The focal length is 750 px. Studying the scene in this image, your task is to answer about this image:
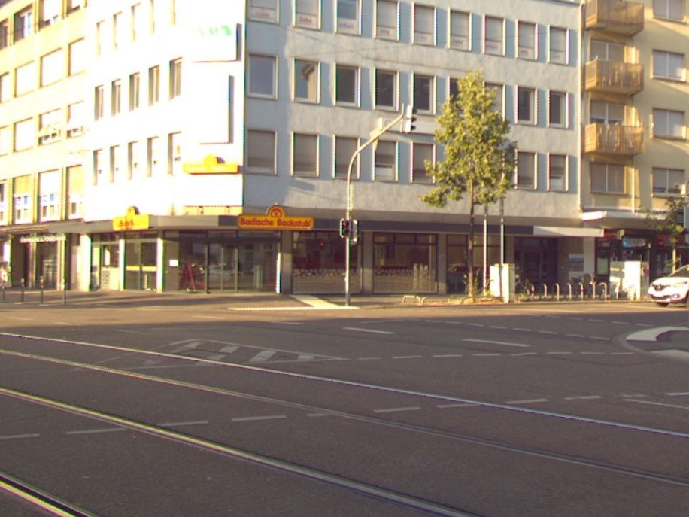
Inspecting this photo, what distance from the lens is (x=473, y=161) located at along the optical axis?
28.2 metres

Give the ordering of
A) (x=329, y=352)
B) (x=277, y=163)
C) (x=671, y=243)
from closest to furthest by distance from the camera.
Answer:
(x=329, y=352)
(x=277, y=163)
(x=671, y=243)

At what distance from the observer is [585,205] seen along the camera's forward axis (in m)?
36.1

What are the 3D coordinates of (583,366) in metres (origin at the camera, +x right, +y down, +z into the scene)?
(3.65, 1.61, 11.18)

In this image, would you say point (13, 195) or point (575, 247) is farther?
point (13, 195)

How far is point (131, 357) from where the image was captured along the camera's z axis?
1239 cm

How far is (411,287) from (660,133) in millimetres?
16138

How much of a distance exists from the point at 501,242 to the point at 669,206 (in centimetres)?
1230

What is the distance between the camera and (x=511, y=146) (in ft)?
95.5

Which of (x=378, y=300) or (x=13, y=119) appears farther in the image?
(x=13, y=119)

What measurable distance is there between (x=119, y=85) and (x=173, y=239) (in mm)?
8409

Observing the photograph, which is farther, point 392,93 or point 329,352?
point 392,93

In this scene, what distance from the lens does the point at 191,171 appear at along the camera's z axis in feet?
102

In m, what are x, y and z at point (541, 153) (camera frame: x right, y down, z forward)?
(9.51, -4.90, 35.31)

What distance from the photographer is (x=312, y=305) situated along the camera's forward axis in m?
29.4

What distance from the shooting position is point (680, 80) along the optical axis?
3823 centimetres

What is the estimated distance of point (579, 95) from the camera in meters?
36.0

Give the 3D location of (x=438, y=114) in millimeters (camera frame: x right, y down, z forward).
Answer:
(4318, -6368, 33658)

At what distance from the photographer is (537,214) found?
3523cm

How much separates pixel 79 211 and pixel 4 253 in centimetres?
923

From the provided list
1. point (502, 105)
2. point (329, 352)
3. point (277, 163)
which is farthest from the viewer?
point (502, 105)

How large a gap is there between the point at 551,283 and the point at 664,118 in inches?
421

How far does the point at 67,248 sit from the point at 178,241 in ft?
35.1
